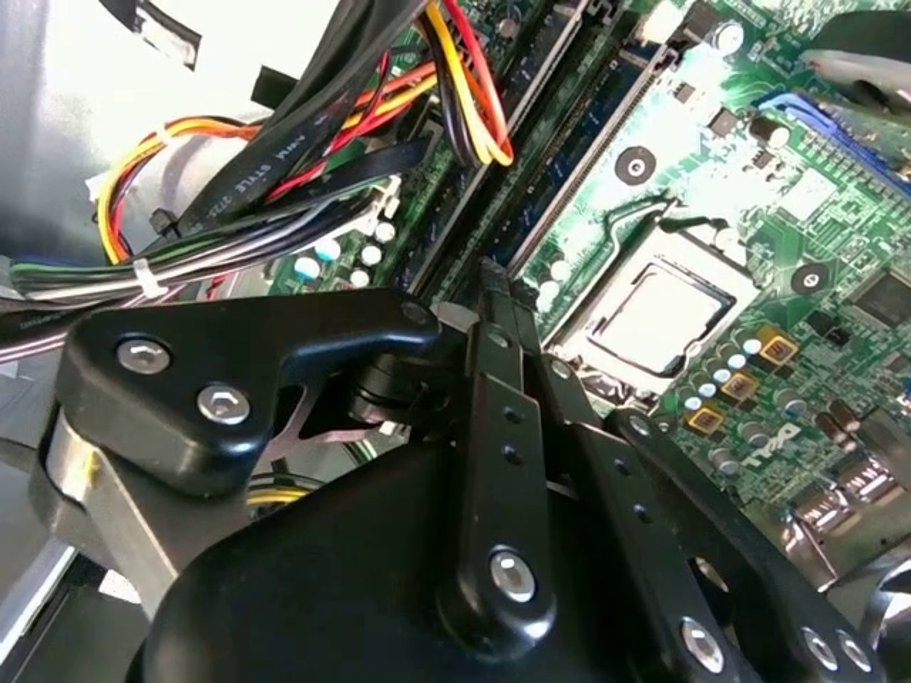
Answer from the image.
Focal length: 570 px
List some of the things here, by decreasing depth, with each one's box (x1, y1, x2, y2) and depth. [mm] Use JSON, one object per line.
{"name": "green motherboard", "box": [273, 0, 911, 511], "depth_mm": 159}
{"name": "yellow wire", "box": [97, 118, 236, 263], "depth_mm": 158}
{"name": "white cable tie", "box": [132, 258, 169, 300], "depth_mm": 112}
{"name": "yellow wire", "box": [343, 74, 437, 129], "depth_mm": 112}
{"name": "red wire", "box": [268, 51, 411, 202], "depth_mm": 109}
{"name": "yellow wire", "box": [427, 3, 512, 166], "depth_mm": 101}
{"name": "black cable bundle", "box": [177, 0, 427, 236], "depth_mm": 91}

